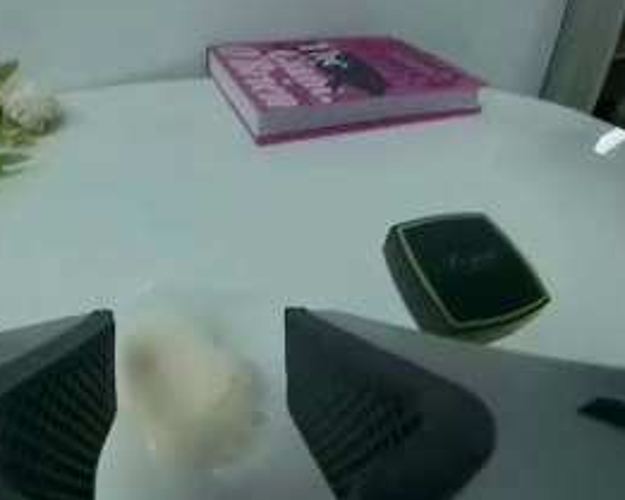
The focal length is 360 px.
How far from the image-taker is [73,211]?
0.599 ft

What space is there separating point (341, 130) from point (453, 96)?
123 millimetres

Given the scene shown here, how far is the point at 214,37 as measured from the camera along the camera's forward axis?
1.043ft

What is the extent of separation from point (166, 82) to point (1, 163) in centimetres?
18.5

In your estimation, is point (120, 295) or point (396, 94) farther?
point (396, 94)

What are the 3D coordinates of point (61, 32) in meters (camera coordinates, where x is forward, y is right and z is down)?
(0.231, -0.223, -0.192)

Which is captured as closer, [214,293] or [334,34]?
[214,293]

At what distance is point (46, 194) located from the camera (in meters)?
0.185

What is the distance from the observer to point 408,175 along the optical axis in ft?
0.858

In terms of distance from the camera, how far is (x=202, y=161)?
234 mm

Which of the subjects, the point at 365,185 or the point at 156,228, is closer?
the point at 156,228

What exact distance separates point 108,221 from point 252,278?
0.089m

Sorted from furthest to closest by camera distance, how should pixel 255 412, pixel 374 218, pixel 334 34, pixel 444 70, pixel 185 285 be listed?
pixel 334 34 > pixel 444 70 > pixel 374 218 > pixel 185 285 > pixel 255 412

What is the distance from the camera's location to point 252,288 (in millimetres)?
178

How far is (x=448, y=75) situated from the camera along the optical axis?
0.333m

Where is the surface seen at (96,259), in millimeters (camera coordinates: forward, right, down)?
(167, -109, 10)

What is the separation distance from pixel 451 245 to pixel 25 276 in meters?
0.214

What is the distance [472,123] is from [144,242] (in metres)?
0.307

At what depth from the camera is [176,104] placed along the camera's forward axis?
282mm

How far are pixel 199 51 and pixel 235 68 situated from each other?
7.8 cm

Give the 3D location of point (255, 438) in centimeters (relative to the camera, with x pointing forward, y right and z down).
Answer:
(13.4, -1.8, 7.1)

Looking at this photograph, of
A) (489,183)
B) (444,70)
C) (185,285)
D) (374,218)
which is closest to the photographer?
(185,285)

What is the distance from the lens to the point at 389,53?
357 millimetres
